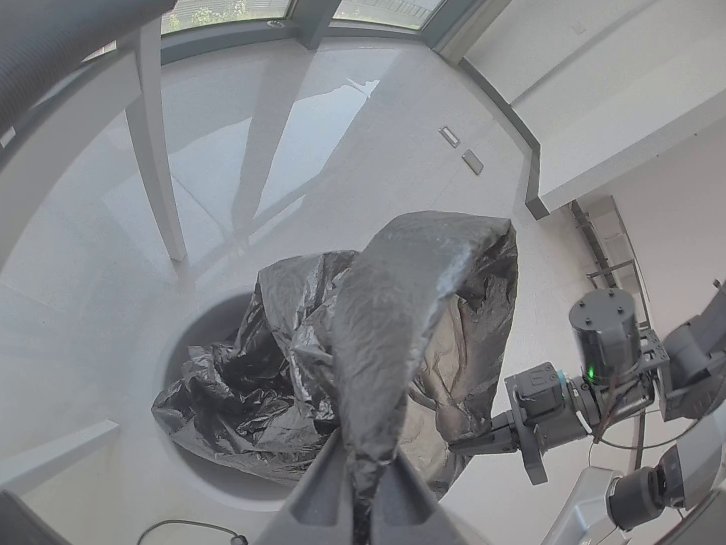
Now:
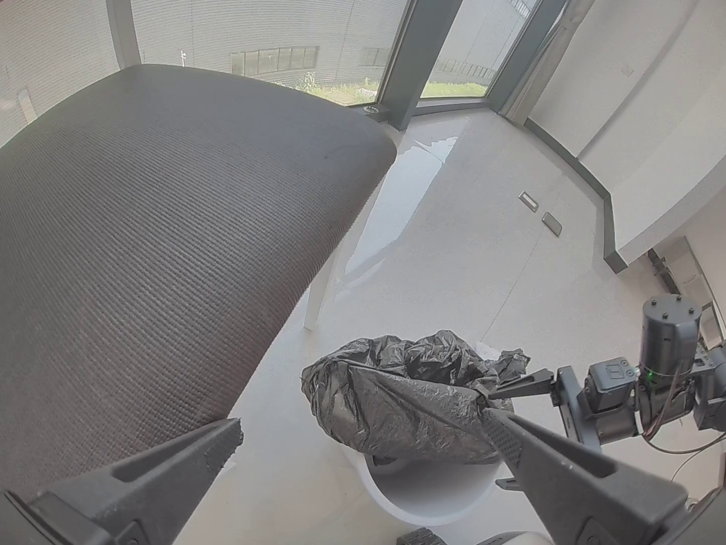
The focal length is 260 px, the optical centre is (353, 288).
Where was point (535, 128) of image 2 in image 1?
[470, 69]
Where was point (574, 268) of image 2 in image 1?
[492, 209]
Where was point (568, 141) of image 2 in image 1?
[503, 87]
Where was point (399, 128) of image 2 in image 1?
[308, 46]
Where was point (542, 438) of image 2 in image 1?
on the gripper
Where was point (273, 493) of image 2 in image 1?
[142, 463]
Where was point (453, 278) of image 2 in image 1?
[347, 209]
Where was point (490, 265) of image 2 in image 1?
[394, 198]
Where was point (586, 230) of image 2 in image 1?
[510, 174]
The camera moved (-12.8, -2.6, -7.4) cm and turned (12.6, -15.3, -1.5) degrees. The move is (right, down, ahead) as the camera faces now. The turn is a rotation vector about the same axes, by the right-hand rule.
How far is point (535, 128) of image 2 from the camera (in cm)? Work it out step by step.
Match in image 1: (470, 69)
Lens distortion: too large to triangulate
Depth ≈ 185.3 cm
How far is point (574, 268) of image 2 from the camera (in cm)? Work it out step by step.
Match in image 1: (492, 209)
Lens distortion: too large to triangulate
Depth ≈ 97.3 cm
